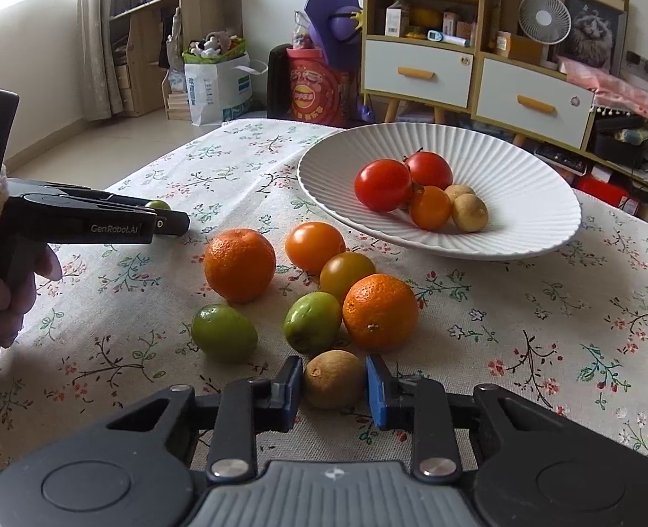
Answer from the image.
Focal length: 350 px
Say which is nearer to the lens: the surface at (99, 263) or the surface at (563, 241). Format: JSON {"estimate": "surface at (563, 241)"}
Seen from the camera, which is farther off, the surface at (609, 352) or the surface at (634, 263)? Format: JSON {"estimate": "surface at (634, 263)"}
Which is at a greater distance from the camera, the surface at (435, 166) or the surface at (235, 39)? Format: JSON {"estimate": "surface at (235, 39)"}
Distance of the surface at (390, 77) from the lens in cm? Format: JSON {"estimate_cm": 105.7}
Between the surface at (609, 352) and the surface at (390, 77), how far is it in cm? Format: JSON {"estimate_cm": 112.5}
